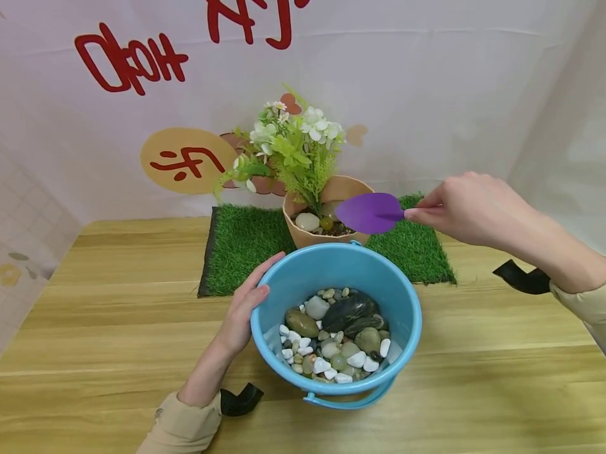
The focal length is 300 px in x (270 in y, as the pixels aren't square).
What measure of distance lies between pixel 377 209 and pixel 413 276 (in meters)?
0.233

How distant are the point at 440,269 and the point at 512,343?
0.180 metres

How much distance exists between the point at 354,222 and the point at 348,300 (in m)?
0.142

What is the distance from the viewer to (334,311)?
46.6cm

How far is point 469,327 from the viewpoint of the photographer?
20.27 inches

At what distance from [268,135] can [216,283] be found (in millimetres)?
329

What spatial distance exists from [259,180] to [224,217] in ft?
0.404

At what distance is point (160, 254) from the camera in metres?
0.646

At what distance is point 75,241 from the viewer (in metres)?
0.677

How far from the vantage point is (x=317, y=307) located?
0.484 m

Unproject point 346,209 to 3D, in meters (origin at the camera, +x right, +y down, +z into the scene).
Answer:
(0.068, -0.030, 0.449)

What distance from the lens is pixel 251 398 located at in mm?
393

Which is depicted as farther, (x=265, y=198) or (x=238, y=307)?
(x=265, y=198)

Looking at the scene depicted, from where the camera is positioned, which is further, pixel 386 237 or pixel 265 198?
pixel 265 198

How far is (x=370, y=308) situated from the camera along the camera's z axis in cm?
46.3

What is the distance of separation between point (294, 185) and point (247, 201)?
23.0cm

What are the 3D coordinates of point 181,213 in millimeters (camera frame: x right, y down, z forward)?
(-288, -35, 727)

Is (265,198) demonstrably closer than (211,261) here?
No

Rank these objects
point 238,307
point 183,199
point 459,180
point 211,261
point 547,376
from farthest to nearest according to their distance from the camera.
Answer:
point 183,199, point 211,261, point 547,376, point 238,307, point 459,180

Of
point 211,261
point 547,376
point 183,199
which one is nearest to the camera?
point 547,376

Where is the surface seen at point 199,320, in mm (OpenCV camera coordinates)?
(-187, 186, 549)

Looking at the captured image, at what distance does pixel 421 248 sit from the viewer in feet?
2.026

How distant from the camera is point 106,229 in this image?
0.703m
